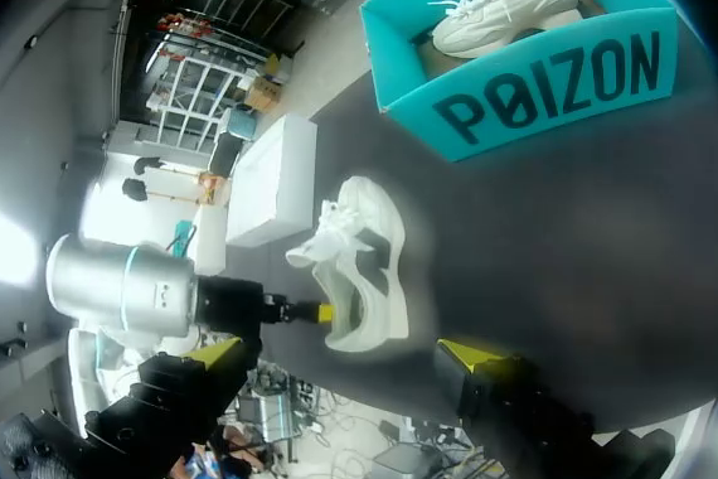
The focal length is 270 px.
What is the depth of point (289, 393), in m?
1.86
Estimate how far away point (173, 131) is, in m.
3.96
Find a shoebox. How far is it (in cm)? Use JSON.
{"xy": [542, 81], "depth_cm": 17.1}
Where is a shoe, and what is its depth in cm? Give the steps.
Position in the image: (370, 257)
Edge pixels: (326, 201), (392, 341)
Apparent span = √((392 - 326)² + (341 - 201)²) = 155 px
Actual span ≈ 24.5 cm
Depth = focal length × actual span / apparent span = 270 × 24.5 / 155 = 42.7 cm
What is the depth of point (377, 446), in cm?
125.1
